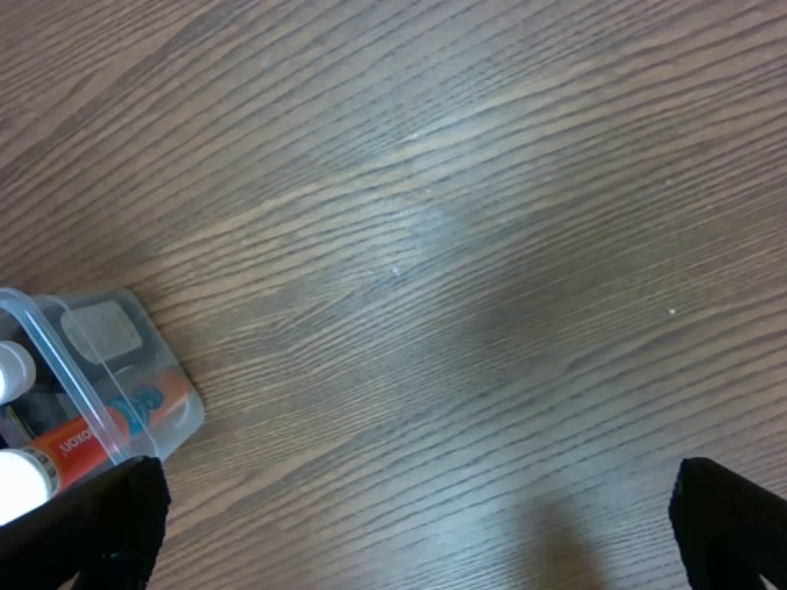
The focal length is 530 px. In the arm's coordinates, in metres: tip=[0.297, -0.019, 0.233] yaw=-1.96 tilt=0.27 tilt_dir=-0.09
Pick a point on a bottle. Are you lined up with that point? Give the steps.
Bottle: pixel (20, 476)
Going straight down, the gripper lands at: (446, 282)
Offset right in the picture: about -0.180 m
Offset up in the picture: about -0.069 m
Picture right, in the arm's axes = (cos(yaw), sin(yaw)) = (cos(-1.96), sin(-1.96)) = (-0.379, -0.925)
Picture up, in the arm's axes = (-sin(yaw), cos(yaw)) = (0.925, -0.379)
Move = offset right * picture right + offset up * picture up = -0.180 * (-0.379, -0.925) + (-0.069) * (0.925, -0.379) = (0.004, 0.193) m
Target = tip + move = (0.297, -0.019) + (0.004, 0.193) = (0.301, 0.174) m
Length of the move = sqrt(0.004^2 + 0.193^2) = 0.193 m
Lined up (within 0.02 m)? 0.193 >= 0.02, so no
